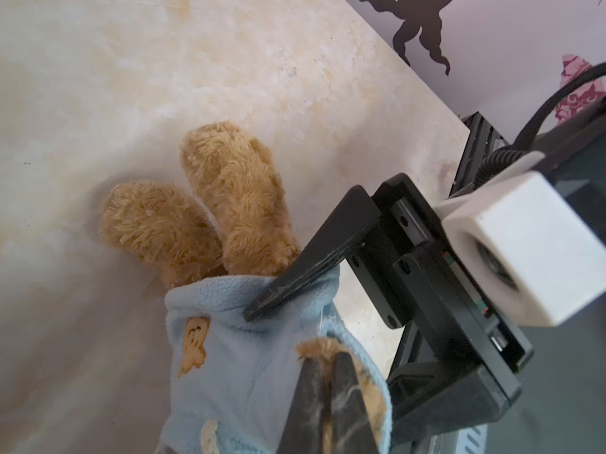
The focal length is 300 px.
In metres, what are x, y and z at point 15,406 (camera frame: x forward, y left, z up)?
(0.199, 0.169, -0.099)

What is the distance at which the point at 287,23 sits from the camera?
44.1 centimetres

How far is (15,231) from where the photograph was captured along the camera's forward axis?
22.6 centimetres

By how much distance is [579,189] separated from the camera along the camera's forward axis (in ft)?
0.213

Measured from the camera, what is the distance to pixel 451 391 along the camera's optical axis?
0.124 meters

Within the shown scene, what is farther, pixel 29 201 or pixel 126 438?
pixel 29 201

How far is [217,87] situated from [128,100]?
0.309 ft

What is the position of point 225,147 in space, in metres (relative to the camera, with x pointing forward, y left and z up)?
(0.204, 0.051, 0.051)

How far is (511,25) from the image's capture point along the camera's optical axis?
0.490 m

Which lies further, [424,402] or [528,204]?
[424,402]

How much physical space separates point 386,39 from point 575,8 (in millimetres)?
324

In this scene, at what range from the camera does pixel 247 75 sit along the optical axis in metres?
0.370

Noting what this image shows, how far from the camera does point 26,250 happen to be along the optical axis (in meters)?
0.225

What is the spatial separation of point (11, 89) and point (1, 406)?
0.722 feet

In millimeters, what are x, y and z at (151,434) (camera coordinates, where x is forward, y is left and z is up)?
(219, 100, -129)

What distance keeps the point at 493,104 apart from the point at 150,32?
0.626m

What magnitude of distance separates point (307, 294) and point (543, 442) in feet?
1.349

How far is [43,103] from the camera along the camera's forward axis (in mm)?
261

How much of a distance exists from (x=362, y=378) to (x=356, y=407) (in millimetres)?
28

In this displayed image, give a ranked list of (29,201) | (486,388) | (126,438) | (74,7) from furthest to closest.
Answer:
1. (74,7)
2. (29,201)
3. (126,438)
4. (486,388)

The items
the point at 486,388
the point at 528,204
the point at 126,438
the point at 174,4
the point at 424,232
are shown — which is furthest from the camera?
the point at 174,4

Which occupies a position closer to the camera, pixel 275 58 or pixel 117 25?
pixel 117 25

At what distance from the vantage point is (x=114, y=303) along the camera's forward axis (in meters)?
0.235
